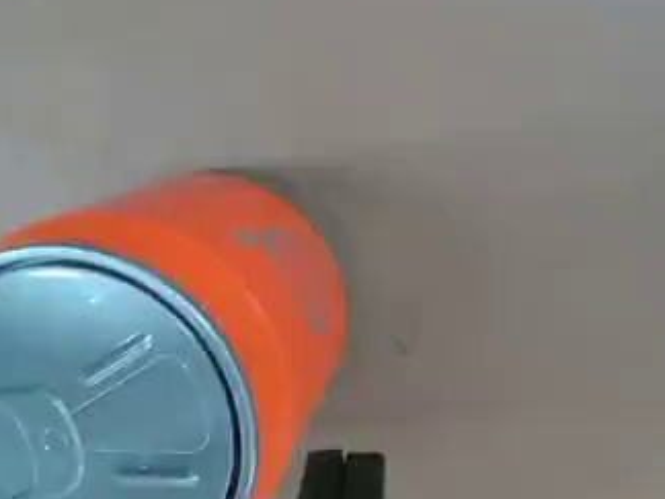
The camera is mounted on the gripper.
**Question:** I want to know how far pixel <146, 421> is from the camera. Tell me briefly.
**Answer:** Measured from the camera, pixel <146, 421> is 0.339 m away.

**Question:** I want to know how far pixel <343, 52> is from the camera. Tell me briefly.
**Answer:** Measured from the camera, pixel <343, 52> is 0.497 m away.

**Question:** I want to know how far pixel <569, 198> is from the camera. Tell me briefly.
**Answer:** Measured from the camera, pixel <569, 198> is 0.491 m away.

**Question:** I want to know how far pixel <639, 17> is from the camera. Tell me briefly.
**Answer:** Measured from the camera, pixel <639, 17> is 0.464 m away.

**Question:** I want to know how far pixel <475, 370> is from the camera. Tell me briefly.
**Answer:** Measured from the camera, pixel <475, 370> is 0.523 m away.

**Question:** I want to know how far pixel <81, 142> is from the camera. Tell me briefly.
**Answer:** Measured from the camera, pixel <81, 142> is 0.537 m away.

